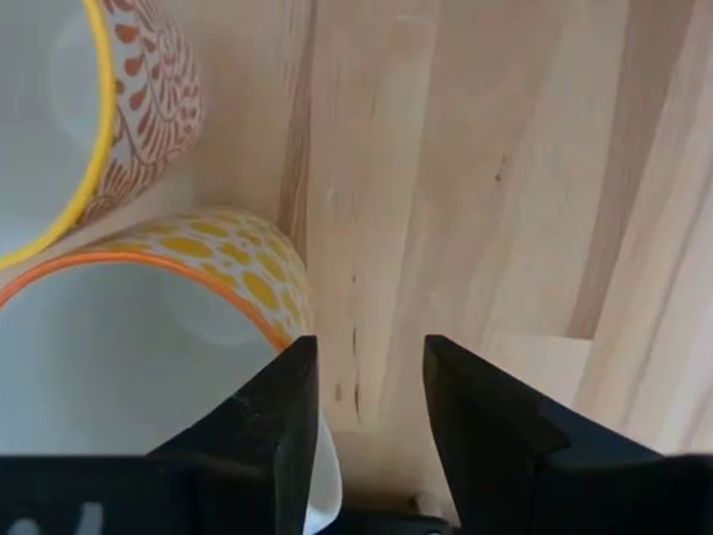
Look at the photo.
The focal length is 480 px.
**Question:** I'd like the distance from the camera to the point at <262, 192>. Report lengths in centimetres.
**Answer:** The point at <262, 192> sits about 20.3 centimetres away.

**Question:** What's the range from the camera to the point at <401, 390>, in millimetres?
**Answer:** I'd estimate 233 millimetres.

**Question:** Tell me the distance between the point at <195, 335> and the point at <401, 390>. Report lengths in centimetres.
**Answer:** Looks like 10.0 centimetres.

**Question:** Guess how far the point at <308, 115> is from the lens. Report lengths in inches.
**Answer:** It's 7.6 inches away.

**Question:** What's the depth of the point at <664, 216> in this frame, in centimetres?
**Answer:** Estimated at 20.8 centimetres.

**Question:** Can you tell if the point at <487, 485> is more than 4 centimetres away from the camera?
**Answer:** yes

